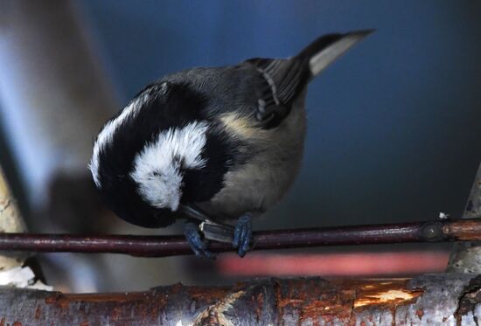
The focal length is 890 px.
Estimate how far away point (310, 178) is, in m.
0.347
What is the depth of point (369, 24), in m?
0.315
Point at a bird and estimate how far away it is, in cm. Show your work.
Position in the image: (212, 142)
Edge pixels: (108, 205), (372, 30)
Span in pixels = √((372 - 108)² + (205 - 30)²) = 317 px
Real span ≈ 9.5 cm
Distance from the camera = focal length × real span / span in pixels = 890 × 9.5 / 317 = 26.7 cm
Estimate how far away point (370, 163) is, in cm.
33.9
